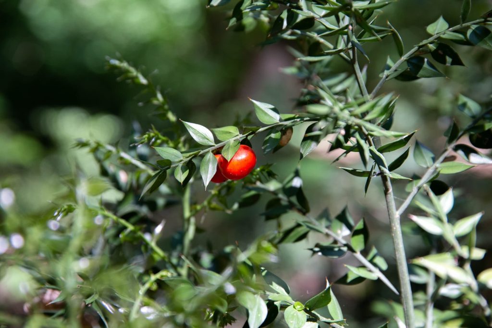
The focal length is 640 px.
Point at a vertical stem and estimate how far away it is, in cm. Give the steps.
Position in the image: (187, 226)
Edge pixels: (186, 276), (188, 183)
Size in the image = √((188 - 186)² + (276 - 183)²) = 93 px
Real size ≈ 3.8 cm
Depth = focal length · real size / size in the image = 640 · 3.8 / 93 = 26.2 cm
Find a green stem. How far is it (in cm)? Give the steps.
Position in the image: (398, 245)
Edge pixels: (362, 126), (412, 327)
Size in the image = √((412 - 362)² + (327 - 126)²) = 207 px
Real size ≈ 6.7 cm
Depth = focal length · real size / size in the image = 640 · 6.7 / 207 = 20.7 cm
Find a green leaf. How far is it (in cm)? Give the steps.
Position in the image: (445, 268)
Edge pixels: (417, 258), (475, 283)
Size in the image = √((475 - 417)² + (283 - 258)²) = 63 px
Real size ≈ 2.0 cm
Depth = focal length · real size / size in the image = 640 · 2.0 / 63 = 20.3 cm
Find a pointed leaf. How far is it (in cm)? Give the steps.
Position in the image: (423, 67)
Edge pixels: (407, 60), (444, 77)
Size in the image = √((444 - 407)² + (77 - 60)²) = 41 px
Real size ≈ 1.3 cm
Depth = focal length · real size / size in the image = 640 · 1.3 / 41 = 20.3 cm
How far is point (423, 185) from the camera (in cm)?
22.2
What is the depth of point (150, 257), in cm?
24.4
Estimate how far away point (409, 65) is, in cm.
21.3
